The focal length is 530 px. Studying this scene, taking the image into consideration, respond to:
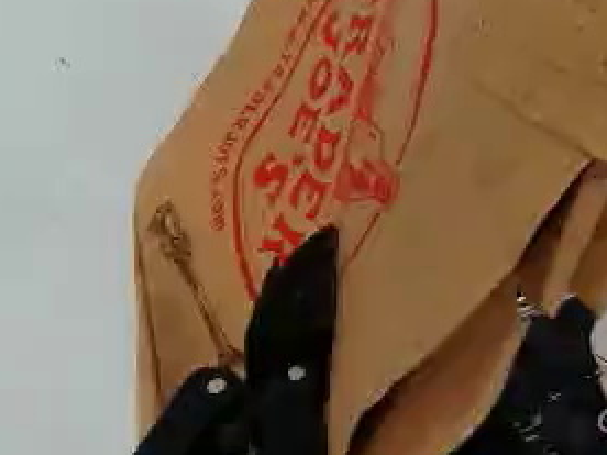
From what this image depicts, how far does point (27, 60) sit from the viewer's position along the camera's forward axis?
89.6 centimetres

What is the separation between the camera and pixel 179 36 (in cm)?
82.8

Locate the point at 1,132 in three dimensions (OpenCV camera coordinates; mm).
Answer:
(-543, -175, 959)

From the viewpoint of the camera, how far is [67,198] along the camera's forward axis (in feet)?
3.224

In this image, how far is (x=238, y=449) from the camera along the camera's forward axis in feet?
0.430

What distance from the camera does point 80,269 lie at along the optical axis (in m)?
1.032

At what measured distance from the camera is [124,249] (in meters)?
0.995

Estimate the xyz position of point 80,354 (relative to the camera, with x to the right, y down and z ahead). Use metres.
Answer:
(-0.442, 0.246, 1.108)

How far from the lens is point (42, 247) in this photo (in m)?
1.032

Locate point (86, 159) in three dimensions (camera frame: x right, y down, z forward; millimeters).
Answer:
(-383, -126, 944)

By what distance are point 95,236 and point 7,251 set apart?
19.5cm

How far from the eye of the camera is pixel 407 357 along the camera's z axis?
0.383ft

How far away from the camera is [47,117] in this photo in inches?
36.59
